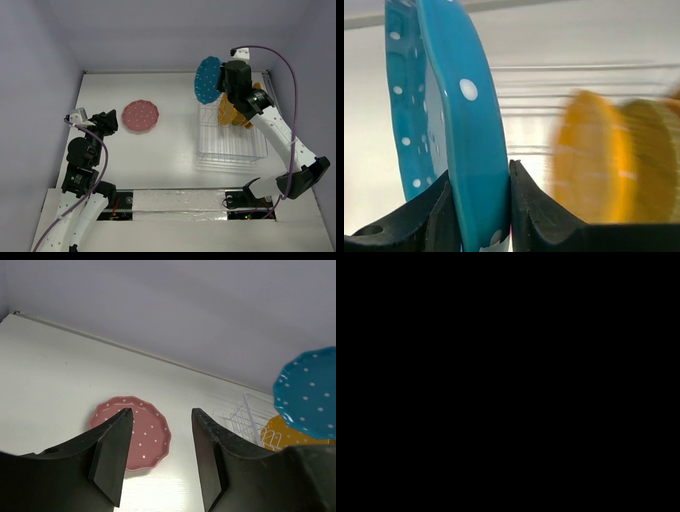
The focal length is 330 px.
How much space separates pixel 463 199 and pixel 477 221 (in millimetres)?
10

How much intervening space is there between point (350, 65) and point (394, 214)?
56.4 centimetres

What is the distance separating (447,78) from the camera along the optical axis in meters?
0.113

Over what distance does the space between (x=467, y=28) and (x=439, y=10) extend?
0.013 meters

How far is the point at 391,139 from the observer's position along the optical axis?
0.514 meters

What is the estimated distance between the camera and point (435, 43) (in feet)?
0.383

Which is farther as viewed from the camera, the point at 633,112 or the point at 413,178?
the point at 633,112

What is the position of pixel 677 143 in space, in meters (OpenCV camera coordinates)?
(0.159, 0.017, 0.318)

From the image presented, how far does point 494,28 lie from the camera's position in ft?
1.936

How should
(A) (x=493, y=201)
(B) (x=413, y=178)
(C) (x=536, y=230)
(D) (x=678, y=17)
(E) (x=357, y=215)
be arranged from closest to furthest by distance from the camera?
(C) (x=536, y=230) → (A) (x=493, y=201) → (B) (x=413, y=178) → (E) (x=357, y=215) → (D) (x=678, y=17)

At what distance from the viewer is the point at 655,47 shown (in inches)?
22.13

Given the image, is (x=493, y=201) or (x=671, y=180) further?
(x=671, y=180)

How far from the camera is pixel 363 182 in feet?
1.605

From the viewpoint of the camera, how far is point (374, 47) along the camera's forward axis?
1.915 ft

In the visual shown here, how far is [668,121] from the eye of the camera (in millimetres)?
334

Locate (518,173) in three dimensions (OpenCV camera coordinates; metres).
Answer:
(0.003, 0.018, 0.126)

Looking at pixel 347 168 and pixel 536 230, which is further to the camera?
pixel 347 168

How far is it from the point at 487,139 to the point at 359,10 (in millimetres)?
601

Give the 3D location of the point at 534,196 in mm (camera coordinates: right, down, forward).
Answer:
(7, 22, 100)

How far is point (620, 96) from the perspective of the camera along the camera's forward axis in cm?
53.0

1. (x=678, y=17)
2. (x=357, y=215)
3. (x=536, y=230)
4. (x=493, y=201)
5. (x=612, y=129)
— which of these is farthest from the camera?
(x=678, y=17)

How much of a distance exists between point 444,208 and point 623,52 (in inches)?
21.08

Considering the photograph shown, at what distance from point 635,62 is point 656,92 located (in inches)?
2.50
